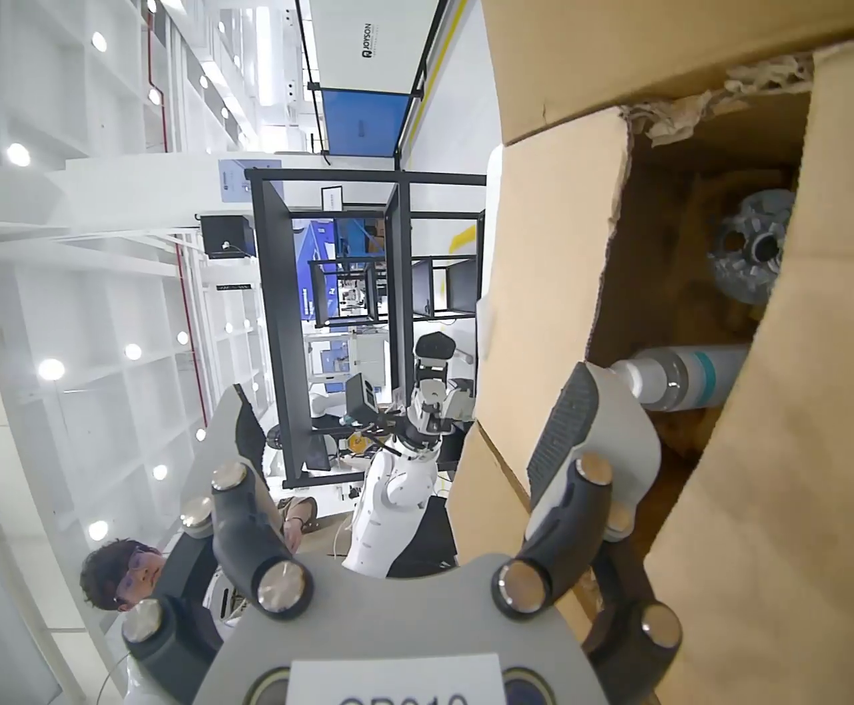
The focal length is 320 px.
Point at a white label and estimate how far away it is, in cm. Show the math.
Pixel: (449, 679)
Edge pixels: (289, 679), (502, 679)
Apparent span = 502 - 289 = 213 px
Real span ≈ 3.1 cm
Distance from the camera = focal length * real span / apparent span = 320 * 3.1 / 213 = 4.7 cm
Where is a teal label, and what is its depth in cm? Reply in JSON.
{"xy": [704, 360], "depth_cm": 17.5}
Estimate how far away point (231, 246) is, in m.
3.134
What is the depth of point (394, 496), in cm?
48.7
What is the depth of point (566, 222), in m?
0.158
